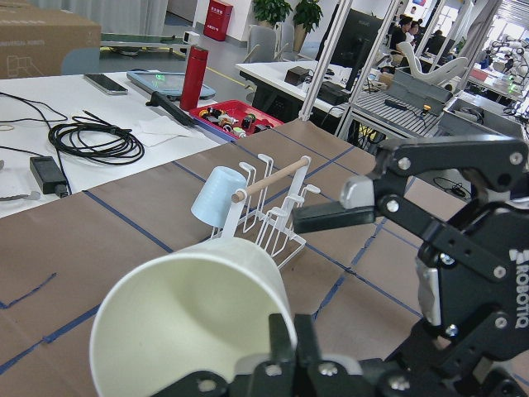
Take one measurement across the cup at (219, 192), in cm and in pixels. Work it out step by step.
Real size ≈ 9.7 cm
Edge pixels: (203, 222), (233, 169)
Size in the image = √((233 - 203)² + (222 - 169)²) = 61 px
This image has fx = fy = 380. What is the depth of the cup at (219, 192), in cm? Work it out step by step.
Distance = focal length × real size / size in the image = 380 × 9.7 / 61 = 60.4 cm
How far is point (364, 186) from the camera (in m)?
0.165
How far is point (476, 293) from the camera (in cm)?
17.3
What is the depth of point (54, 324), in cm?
48.3
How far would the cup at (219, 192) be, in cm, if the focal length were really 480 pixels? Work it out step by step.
Distance = focal length × real size / size in the image = 480 × 9.7 / 61 = 76.3 cm
